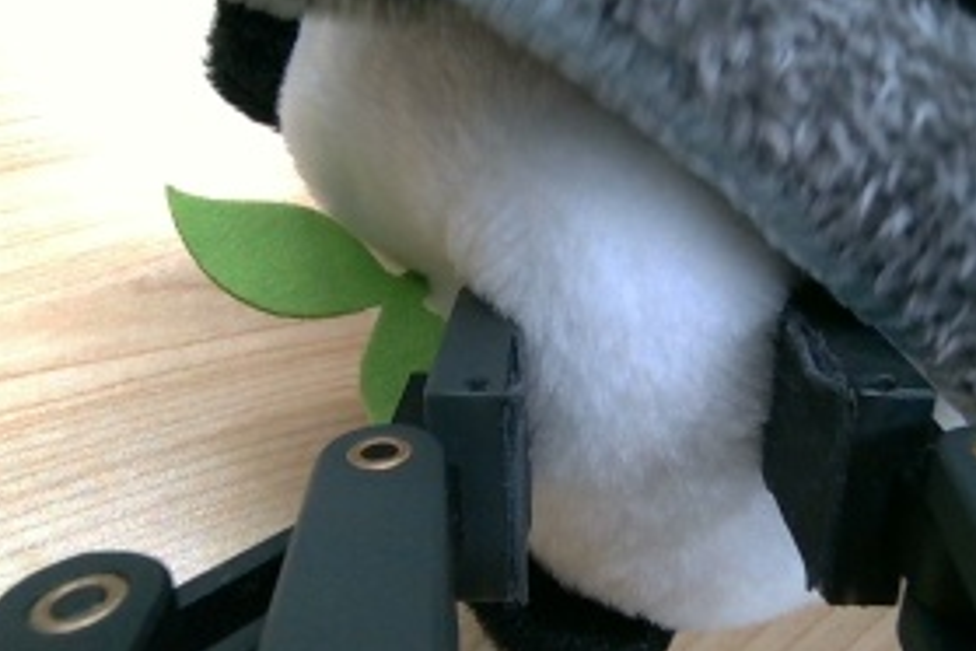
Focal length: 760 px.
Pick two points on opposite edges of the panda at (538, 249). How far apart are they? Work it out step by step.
Physical span: about 9.5 cm
Edges: (424, 18), (726, 626)
Apparent span = sqrt((726 - 424)^2 + (626 - 18)^2) = 679 px
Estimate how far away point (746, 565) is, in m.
0.103
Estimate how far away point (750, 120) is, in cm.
8.4
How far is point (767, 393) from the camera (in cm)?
9.3
